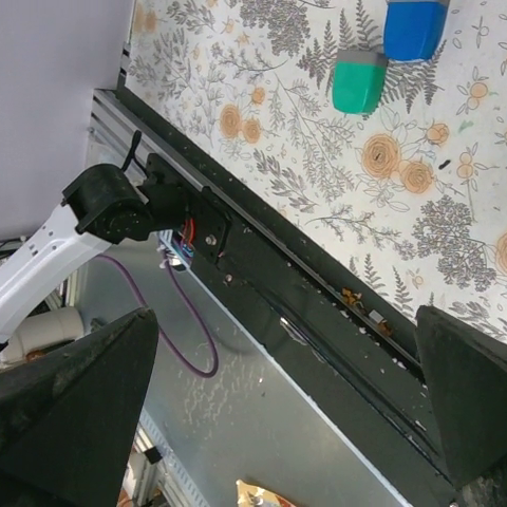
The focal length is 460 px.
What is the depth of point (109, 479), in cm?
11.0
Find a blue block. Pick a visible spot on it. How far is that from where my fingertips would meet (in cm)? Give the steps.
Where the fingertips would meet: pixel (285, 315), depth ≈ 14.9 cm
Blue block: pixel (416, 36), depth ≈ 35.0 cm
Ahead = object depth − fingertip depth = 35.0 − 14.9 = 20.1 cm
Right of the fingertips ≈ 10.0 cm
Down from the fingertips ≈ -19.0 cm
Distance = √(ahead² + right² + down²) = √(20.1² + 10.0² + (-19.0)²) = 29.4 cm
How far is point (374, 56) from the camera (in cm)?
38.2
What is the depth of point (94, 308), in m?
0.927
